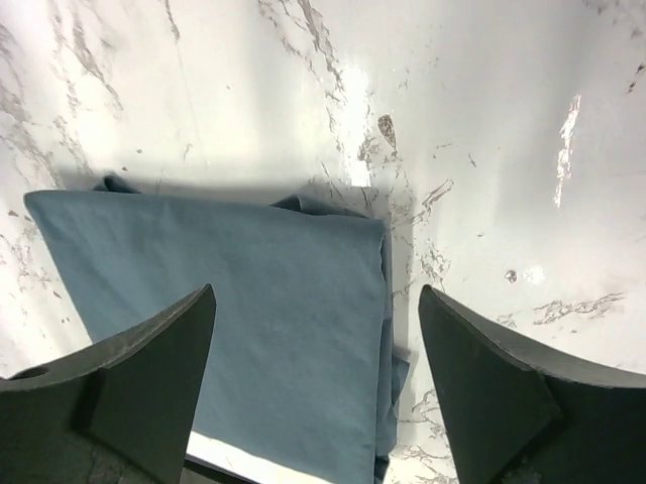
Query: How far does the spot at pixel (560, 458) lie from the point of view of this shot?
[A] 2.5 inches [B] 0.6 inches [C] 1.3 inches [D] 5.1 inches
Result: A
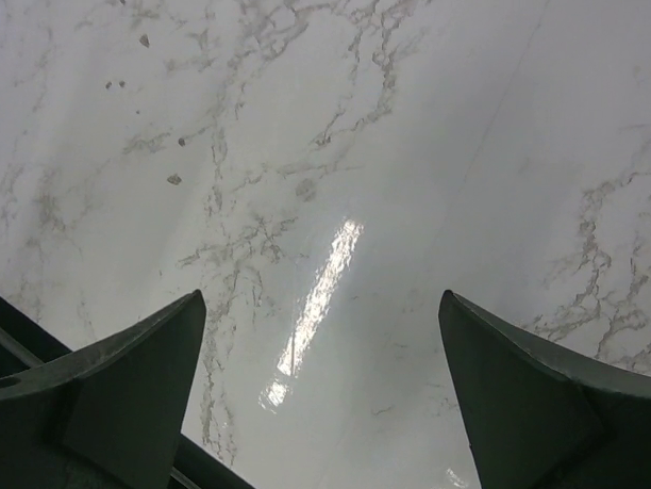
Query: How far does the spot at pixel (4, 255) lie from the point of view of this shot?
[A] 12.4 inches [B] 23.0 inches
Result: A
